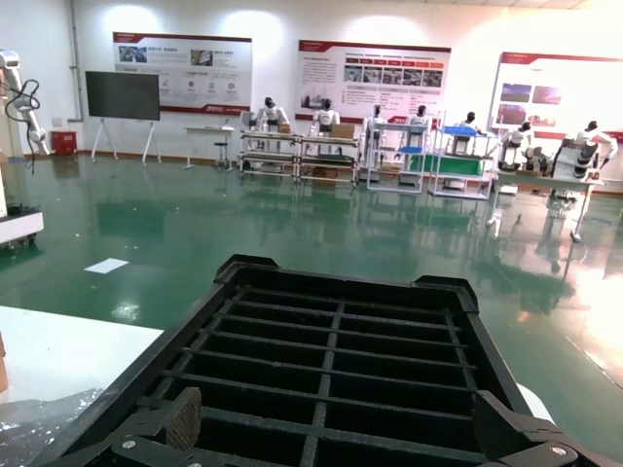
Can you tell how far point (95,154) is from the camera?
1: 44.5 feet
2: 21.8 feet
2: 21.8 feet
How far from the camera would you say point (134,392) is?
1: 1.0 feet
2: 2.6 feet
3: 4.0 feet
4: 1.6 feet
1: 1.0 feet
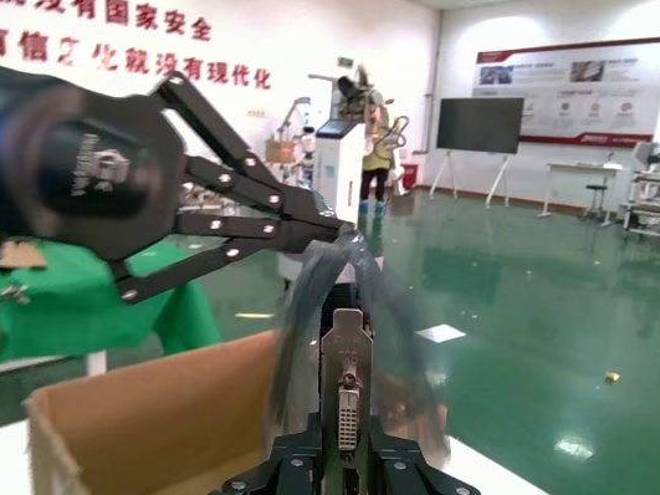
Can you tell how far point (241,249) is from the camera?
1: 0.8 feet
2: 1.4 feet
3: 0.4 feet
1: 0.8 feet
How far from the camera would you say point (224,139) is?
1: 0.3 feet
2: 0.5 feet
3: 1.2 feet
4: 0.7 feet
4: 0.7 feet
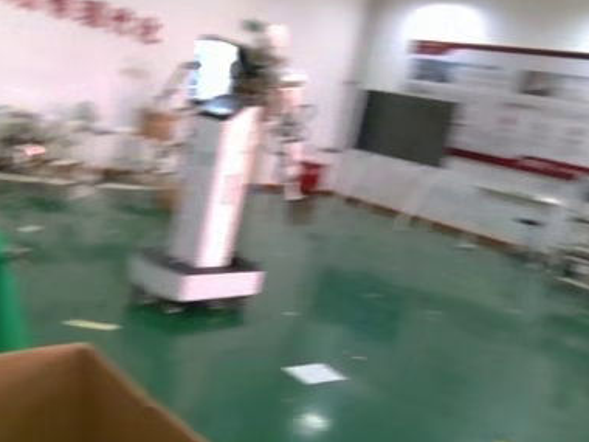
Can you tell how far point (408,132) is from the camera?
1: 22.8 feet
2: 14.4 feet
1: 22.8 feet
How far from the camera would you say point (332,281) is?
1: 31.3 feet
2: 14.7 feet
2: 14.7 feet
